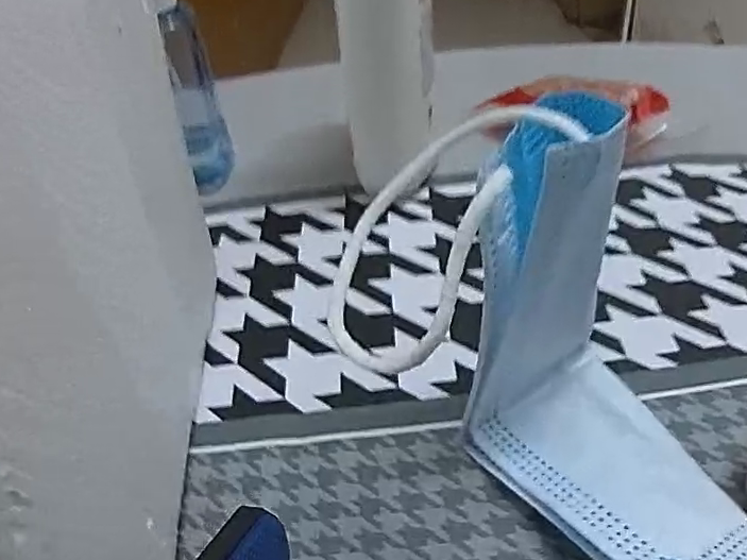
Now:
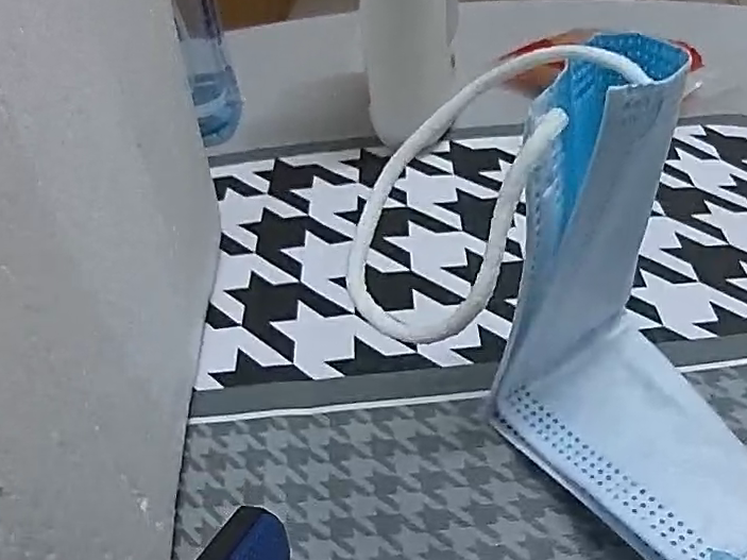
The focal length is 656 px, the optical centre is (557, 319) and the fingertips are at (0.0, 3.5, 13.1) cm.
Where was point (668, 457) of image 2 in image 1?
[627, 476]
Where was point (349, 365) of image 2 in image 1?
[336, 398]
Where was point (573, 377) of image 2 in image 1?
[539, 406]
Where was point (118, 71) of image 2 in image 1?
[121, 130]
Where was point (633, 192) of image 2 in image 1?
[581, 238]
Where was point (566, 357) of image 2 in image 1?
[532, 388]
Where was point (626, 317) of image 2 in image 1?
[590, 350]
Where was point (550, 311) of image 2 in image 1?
[512, 347]
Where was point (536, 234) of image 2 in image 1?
[493, 276]
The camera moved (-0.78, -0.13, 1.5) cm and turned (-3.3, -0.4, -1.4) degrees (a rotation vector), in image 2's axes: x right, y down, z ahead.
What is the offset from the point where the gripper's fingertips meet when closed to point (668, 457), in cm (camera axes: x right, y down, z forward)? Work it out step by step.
Match in image 1: (627, 476)
Lens distortion: small
Corrected for the turn = (627, 476) rotated by (3.3, 0.4, 1.4) degrees = (627, 438)
Shift in x = 627 - 668 = -41 px
Pixels from centre = 627 - 557 = 70 px
Depth = (focal length · move right - pixels from centre · move ahead) / shift = (656 · (-0.78) - 70 · 1.5) / (-41) = (-511.68 - 105) / (-41) = -616.68 / (-41) = 15.0 cm
Right of the camera = (x - centre x) · depth / focal length = (668 - 557) · 15.0 / 656 = 2.5 cm
Down from the camera = (y - centre y) · depth / focal length = (457 - 319) · 15.0 / 656 = 3.2 cm
Offset = (right, down, depth) - fingertips = (2.5, 3.2, 15.0) - (0.0, 3.5, 13.1) = (2.5, -0.3, 1.9) cm
Would the fingertips close on that exact spot? no
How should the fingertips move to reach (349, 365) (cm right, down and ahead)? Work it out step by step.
Match in image 1: (336, 398)
Lens distortion: too large to triangulate
Estimated depth ≈ 17.5 cm
Right of the camera ≈ -5.8 cm
Down from the camera ≈ 1.3 cm
Offset = (right, down, depth) - fingertips = (-5.8, 1.3, 17.5) - (0.0, 3.5, 13.1) = (-5.8, -2.2, 4.4) cm
Would the fingertips close on that exact spot? no
